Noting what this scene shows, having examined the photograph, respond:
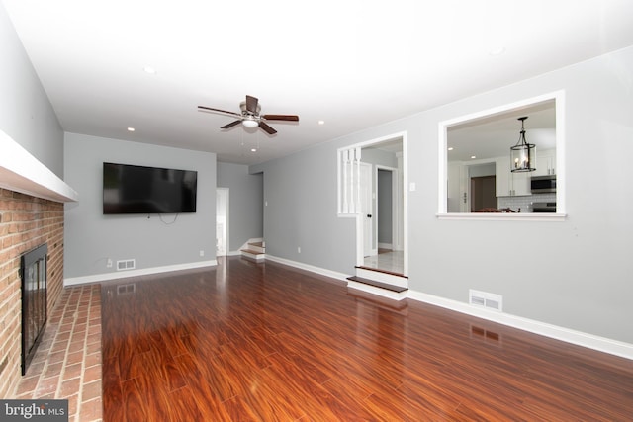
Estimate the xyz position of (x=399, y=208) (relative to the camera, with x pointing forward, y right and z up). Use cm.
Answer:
(689, 216, 8)

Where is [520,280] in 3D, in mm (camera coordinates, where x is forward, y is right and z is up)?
(2877, 2231, -756)

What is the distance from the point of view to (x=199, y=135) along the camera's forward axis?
480 centimetres

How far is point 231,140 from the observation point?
5.10 meters

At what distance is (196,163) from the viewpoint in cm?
599

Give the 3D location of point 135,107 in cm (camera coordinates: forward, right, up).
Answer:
(349, -240, 138)

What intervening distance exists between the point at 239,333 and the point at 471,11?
339cm

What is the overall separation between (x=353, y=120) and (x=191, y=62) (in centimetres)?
234

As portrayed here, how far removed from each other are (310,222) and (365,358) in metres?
3.62

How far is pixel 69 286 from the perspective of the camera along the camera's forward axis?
4.46 metres

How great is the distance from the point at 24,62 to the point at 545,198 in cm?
894

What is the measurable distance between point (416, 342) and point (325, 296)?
161 cm

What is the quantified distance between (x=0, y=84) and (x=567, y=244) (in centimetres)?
477

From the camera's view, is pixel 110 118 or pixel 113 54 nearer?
pixel 113 54

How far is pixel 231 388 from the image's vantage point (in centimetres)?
189

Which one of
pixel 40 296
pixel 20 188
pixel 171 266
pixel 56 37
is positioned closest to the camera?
pixel 20 188

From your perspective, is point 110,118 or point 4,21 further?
point 110,118

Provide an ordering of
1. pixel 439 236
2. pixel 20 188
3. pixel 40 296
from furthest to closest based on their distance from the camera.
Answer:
pixel 439 236 > pixel 40 296 > pixel 20 188

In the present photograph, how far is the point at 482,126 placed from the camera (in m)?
4.61

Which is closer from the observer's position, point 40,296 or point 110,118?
point 40,296

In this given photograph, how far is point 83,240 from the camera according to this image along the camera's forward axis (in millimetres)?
4711

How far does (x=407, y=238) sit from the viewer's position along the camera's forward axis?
3.91m

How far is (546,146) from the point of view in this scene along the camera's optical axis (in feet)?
19.0
